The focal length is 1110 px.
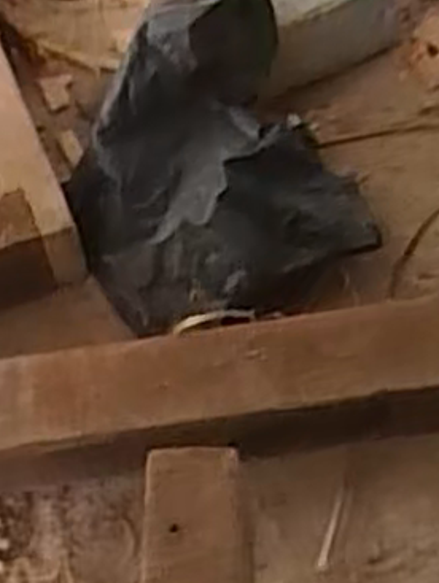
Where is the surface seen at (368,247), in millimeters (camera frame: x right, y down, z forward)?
(92, -28, 689)

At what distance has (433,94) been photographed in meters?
0.811

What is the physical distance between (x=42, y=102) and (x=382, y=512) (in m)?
0.413

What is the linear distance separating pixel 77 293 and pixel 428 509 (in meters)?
0.263

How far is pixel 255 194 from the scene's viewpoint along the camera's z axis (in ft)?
2.257

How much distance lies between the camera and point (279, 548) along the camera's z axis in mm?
598

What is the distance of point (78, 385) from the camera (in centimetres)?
62.0

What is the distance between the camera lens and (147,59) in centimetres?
73.6

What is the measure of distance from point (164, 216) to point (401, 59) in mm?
251

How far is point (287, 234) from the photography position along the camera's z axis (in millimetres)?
686

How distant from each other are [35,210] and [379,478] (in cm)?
26.8

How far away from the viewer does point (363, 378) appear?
617mm

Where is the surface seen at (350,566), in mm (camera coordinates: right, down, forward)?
(69, 146, 590)

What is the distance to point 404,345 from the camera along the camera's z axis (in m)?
0.627

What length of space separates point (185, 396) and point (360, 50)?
34.3cm

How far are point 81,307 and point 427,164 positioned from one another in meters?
0.257

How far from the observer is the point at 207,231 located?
2.213 feet

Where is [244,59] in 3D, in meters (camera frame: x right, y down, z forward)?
(0.016, -0.153, 0.731)
